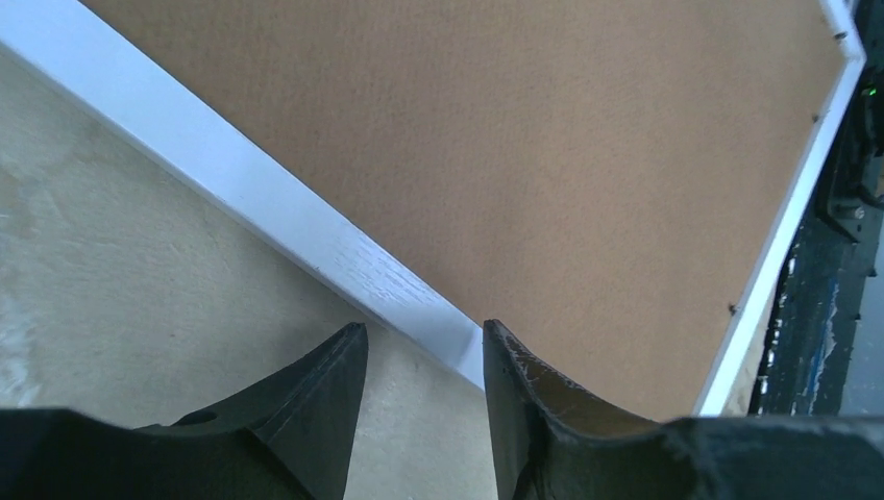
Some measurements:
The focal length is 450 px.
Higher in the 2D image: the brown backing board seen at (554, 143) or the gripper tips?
The brown backing board seen at (554, 143)
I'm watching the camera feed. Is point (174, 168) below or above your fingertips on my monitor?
Above
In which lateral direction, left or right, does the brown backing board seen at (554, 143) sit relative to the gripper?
Right
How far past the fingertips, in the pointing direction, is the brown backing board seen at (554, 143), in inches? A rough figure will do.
3 in
